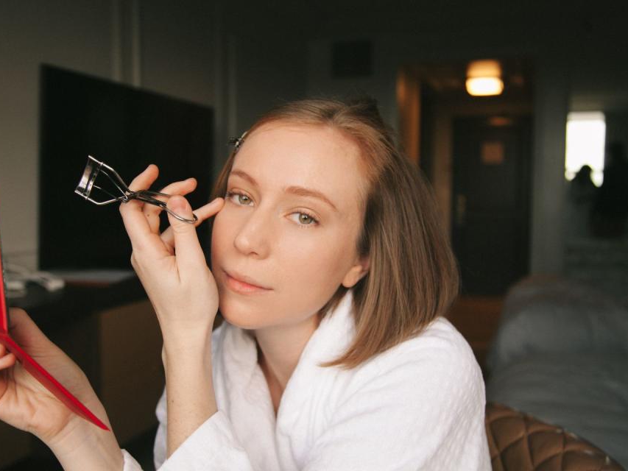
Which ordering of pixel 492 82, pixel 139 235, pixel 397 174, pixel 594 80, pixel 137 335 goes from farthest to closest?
1. pixel 492 82
2. pixel 594 80
3. pixel 137 335
4. pixel 397 174
5. pixel 139 235

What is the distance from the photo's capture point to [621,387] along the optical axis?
71.5 inches

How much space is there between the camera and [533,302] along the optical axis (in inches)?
106

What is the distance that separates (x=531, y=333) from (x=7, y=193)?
2.13 metres

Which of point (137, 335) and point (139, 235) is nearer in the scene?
point (139, 235)

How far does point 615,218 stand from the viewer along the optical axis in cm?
516

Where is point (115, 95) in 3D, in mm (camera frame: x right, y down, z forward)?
(-886, -625, 2780)

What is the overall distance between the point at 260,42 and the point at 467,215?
3.61 m

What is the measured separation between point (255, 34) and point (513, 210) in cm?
392

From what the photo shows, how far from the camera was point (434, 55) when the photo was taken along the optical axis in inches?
218

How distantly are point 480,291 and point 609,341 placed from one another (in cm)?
489

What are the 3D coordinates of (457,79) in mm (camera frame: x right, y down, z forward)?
(1538, -1676, 6715)

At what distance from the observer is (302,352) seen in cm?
100

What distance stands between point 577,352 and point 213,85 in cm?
290

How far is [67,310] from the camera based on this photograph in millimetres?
2087

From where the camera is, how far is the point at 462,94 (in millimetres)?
7416

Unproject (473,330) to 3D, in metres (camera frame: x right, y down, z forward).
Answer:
(1.39, 0.83, 5.47)

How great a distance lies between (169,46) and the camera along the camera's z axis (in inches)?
144

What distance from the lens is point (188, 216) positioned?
2.24 feet

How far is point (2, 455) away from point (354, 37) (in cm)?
470

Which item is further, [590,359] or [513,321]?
[513,321]

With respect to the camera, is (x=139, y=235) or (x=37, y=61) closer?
(x=139, y=235)

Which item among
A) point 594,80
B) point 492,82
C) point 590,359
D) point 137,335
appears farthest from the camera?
point 492,82
